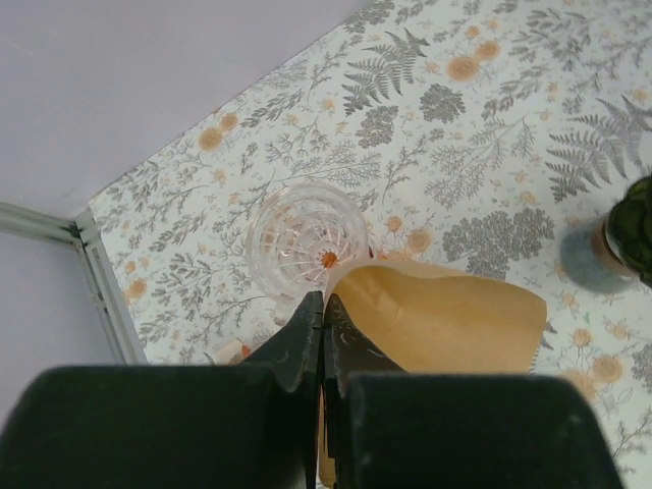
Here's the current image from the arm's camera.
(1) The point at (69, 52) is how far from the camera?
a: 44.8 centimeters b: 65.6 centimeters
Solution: a
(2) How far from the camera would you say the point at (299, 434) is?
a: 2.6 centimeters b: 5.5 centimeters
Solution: b
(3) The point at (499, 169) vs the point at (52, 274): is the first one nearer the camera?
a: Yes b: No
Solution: a
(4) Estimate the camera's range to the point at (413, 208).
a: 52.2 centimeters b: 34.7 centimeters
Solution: a
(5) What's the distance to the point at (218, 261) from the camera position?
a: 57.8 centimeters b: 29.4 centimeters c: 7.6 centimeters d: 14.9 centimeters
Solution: a
